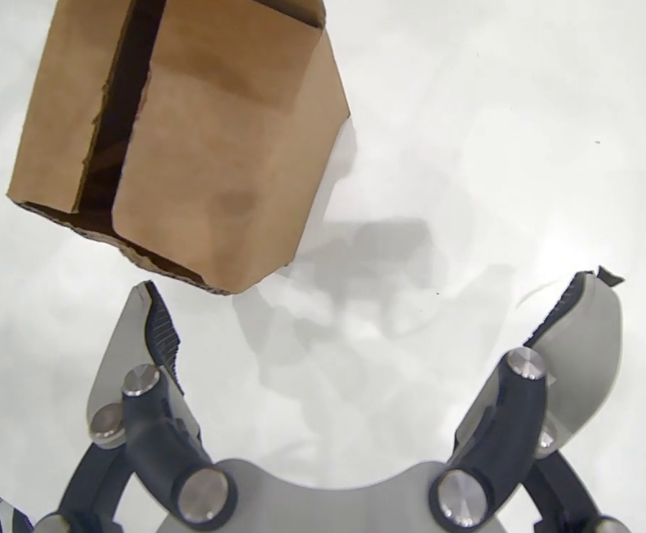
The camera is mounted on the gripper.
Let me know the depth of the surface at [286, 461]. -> approx. 20.8 cm
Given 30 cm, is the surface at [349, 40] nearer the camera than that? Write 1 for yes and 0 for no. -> 1
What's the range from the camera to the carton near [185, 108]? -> approx. 9.8 cm
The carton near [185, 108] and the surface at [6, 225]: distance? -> approx. 19.4 cm
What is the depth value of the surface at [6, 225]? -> approx. 21.3 cm
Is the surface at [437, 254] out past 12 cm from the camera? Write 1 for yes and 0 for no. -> 1
